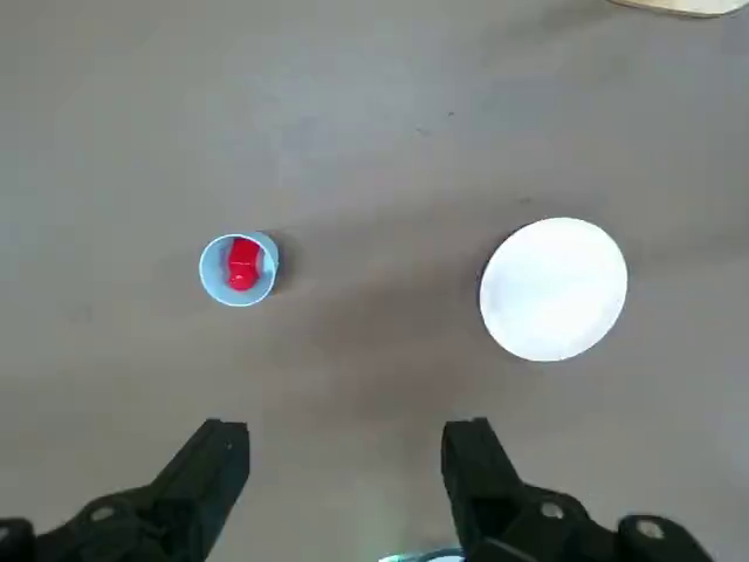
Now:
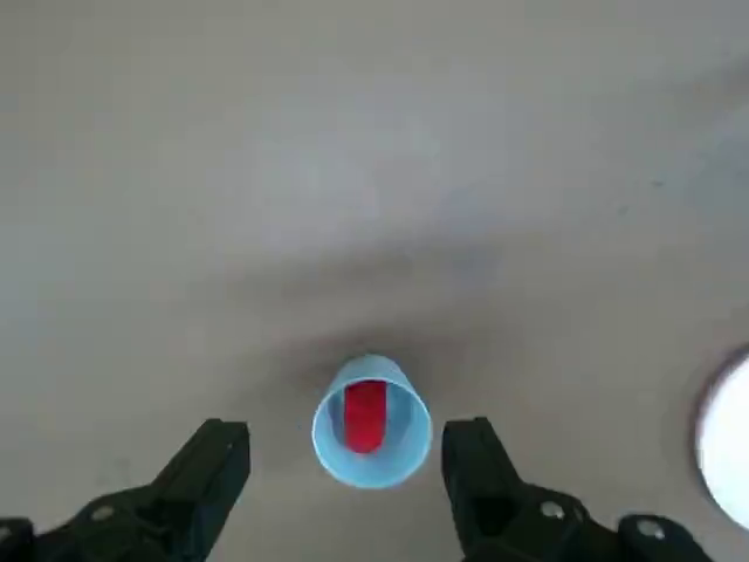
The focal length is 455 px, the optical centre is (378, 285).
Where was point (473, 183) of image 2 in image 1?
[320, 109]
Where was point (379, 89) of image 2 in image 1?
[251, 40]
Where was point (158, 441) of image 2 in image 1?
[112, 292]
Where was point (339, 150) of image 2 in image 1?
[225, 85]
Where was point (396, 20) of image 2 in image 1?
out of view
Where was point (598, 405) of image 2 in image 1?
[415, 270]
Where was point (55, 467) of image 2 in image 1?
[42, 309]
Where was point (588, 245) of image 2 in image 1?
[404, 155]
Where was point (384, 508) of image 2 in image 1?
[270, 340]
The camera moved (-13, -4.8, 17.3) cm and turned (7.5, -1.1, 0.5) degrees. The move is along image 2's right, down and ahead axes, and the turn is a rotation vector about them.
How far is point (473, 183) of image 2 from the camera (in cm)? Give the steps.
Same point in image 1: (320, 109)
Lens distortion: small
Without the rotation = (320, 109) rotated by (-7.5, 1.1, -0.5) degrees = (330, 175)
Disparity in x = 330 - 473 = -143 px
Pixels from centre = 330 - 378 = -48 px
Depth = (focal length · move right - pixels from centre · move ahead) / disparity = (455 · (-13) - (-48) · 17.3) / (-143) = (-5915 - (-830.4)) / (-143) = -5084.6 / (-143) = 35.6 cm
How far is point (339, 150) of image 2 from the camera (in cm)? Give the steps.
Same point in image 1: (225, 85)
Lens distortion: small
Without the rotation = (225, 85) rotated by (-7.5, 1.1, -0.5) degrees = (240, 155)
Disparity in x = 240 - 339 = -99 px
Pixels from centre = 240 - 378 = -138 px
Depth = (focal length · move right - pixels from centre · move ahead) / disparity = (455 · (-13) - (-138) · 17.3) / (-99) = (-5915 - (-2387.4)) / (-99) = -3527.6 / (-99) = 35.6 cm
